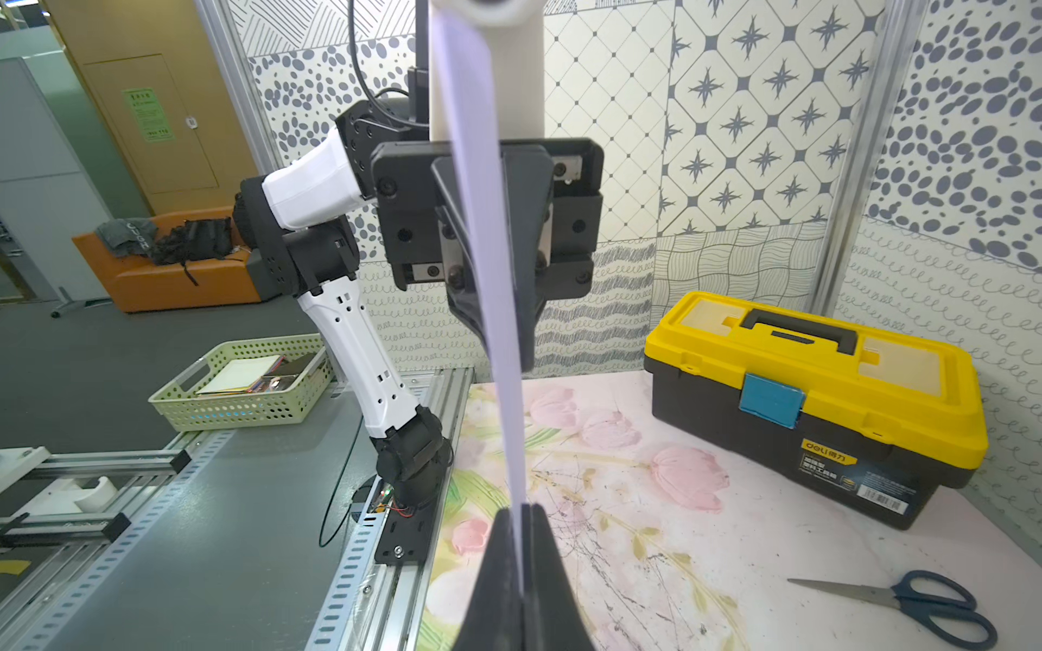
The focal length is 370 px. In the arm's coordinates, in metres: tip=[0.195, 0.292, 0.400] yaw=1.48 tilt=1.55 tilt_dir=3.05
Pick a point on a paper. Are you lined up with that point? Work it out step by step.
Paper: pixel (461, 77)
Spot straight below the gripper: (518, 525)
Gap right in the image ≈ -0.003 m
Gap up in the image ≈ 0.004 m
Image right, in the arm's axes = (cos(yaw), sin(yaw)) = (cos(1.48), sin(1.48)) = (0.091, 0.996)
Image up, in the arm's axes = (-sin(yaw), cos(yaw)) = (-0.996, 0.091)
Move = gap right × image right + gap up × image up = -0.003 × (0.091, 0.996) + 0.004 × (-0.996, 0.091) = (-0.004, -0.003) m
Goal = tip + move = (0.195, 0.292) + (-0.004, -0.003) = (0.191, 0.289) m
Distance to move = √((-0.004)² + (-0.003)²) = 0.005 m
Lined up (within 0.02 m)? 0.005 < 0.02, so yes
